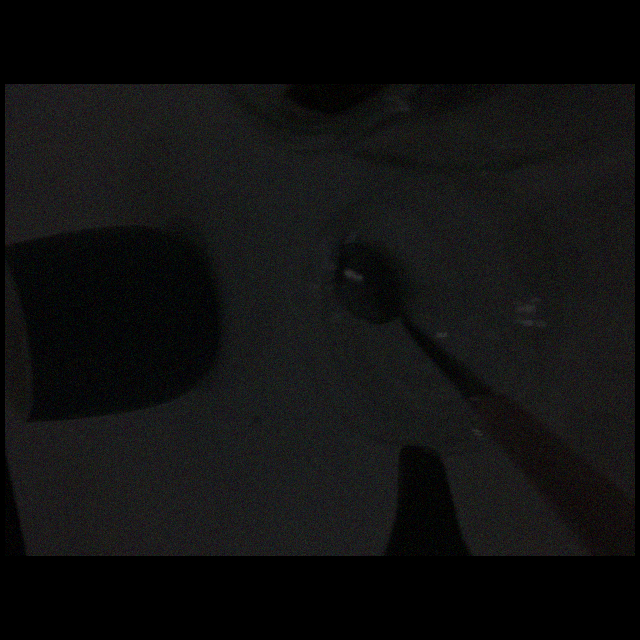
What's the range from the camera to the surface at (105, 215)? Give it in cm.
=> 39.7 cm.
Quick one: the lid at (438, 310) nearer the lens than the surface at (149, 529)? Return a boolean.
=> True
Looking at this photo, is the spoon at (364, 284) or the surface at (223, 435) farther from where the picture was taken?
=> The surface at (223, 435).
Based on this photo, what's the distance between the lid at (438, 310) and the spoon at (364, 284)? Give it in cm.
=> 3.0 cm.
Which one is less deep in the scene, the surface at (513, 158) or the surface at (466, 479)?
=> The surface at (513, 158).
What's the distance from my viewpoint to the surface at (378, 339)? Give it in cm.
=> 21.1 cm.
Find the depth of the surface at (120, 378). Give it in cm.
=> 26.7 cm.
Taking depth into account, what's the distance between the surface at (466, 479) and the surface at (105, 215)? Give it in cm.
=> 30.4 cm.
